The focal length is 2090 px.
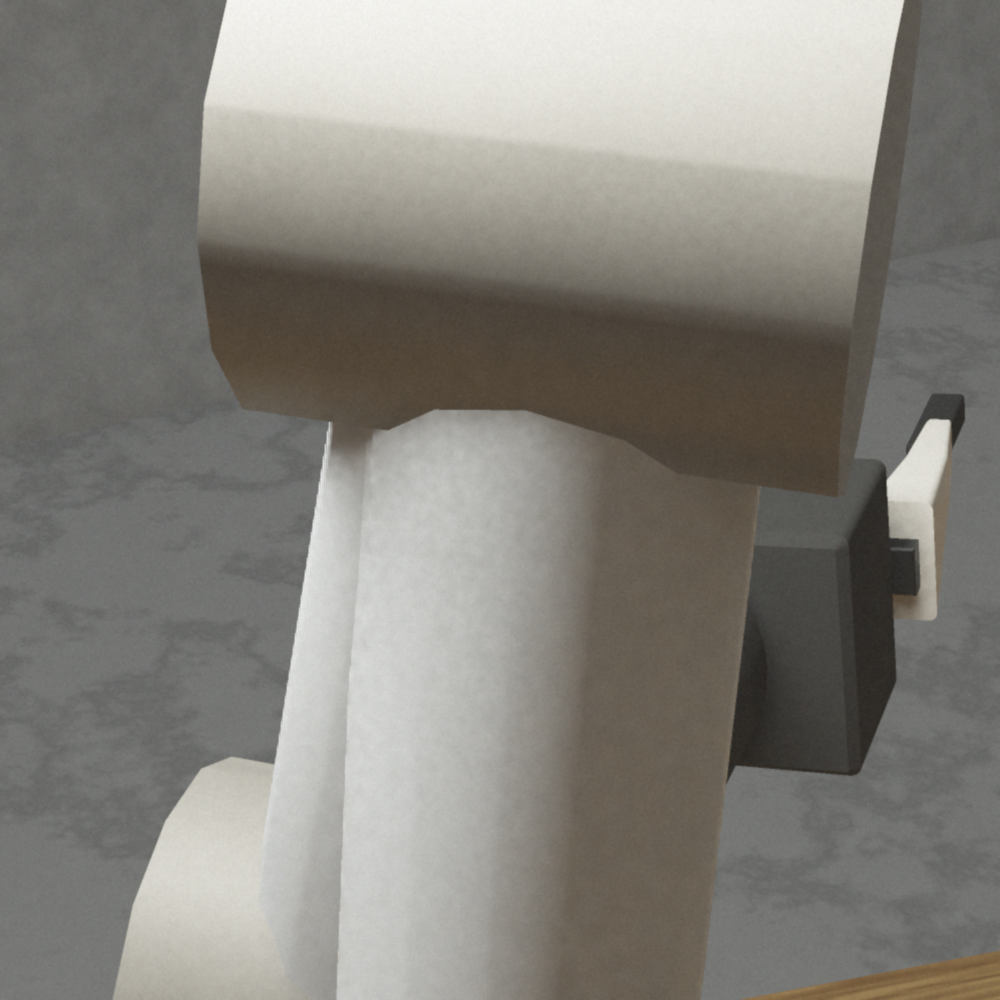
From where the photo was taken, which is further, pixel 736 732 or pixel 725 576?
pixel 736 732

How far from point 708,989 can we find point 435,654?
185.5 cm

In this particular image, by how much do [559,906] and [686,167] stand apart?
0.101 m

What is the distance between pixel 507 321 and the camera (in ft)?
0.774

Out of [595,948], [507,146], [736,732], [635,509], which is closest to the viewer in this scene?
[507,146]

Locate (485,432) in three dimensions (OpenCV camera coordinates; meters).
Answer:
(-0.002, -0.008, 0.249)

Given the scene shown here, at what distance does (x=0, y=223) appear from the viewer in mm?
2910

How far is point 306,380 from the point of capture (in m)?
0.252

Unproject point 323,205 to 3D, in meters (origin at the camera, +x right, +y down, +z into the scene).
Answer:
(-0.020, -0.033, 0.235)

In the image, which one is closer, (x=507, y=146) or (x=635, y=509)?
(x=507, y=146)

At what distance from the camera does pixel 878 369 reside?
11.282 ft

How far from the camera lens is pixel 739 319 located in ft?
0.747

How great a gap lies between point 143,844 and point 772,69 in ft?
6.814

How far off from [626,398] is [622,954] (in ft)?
0.269

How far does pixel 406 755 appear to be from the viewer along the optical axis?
0.271 metres

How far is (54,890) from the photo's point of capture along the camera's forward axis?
214.5cm

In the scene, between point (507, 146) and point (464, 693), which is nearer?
point (507, 146)

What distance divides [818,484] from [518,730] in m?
0.049

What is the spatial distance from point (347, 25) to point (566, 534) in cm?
6.5

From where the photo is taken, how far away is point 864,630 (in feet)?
1.494

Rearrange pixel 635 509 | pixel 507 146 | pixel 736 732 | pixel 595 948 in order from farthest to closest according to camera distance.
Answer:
pixel 736 732 > pixel 595 948 > pixel 635 509 > pixel 507 146

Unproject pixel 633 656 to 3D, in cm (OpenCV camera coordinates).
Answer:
(1.7, 1.9, 26.0)

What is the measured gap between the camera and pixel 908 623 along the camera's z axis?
2700 mm
